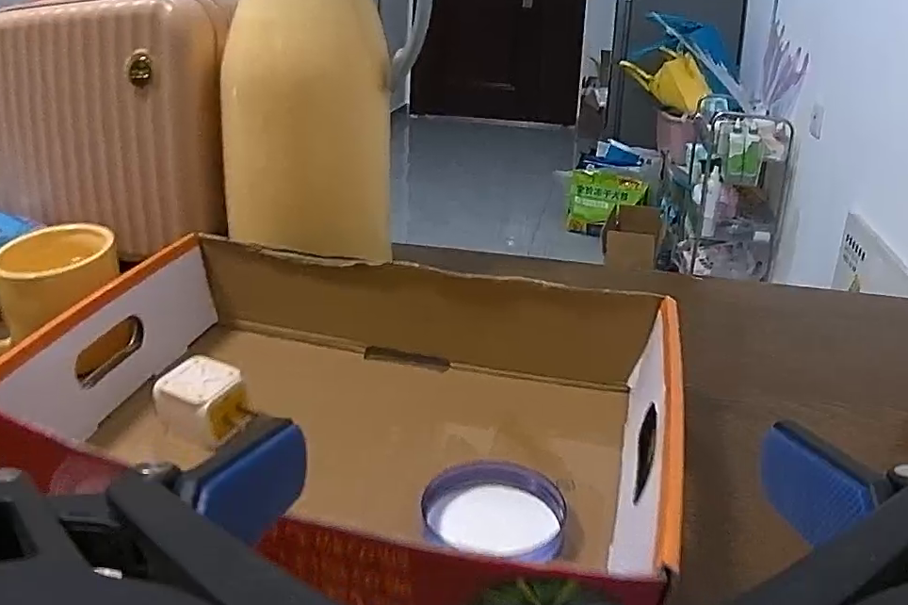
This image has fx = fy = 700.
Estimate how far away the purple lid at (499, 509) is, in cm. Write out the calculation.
True size ≈ 7.0 cm
Edges: (422, 496), (565, 520)
Size in pixels = √((565 − 422)² + (520 − 496)²) = 145 px
Depth = focal length × true size / size in pixels = 700 × 7.0 / 145 = 33.8 cm
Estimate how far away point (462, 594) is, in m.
0.224
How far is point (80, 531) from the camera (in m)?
0.073
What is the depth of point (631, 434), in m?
0.380
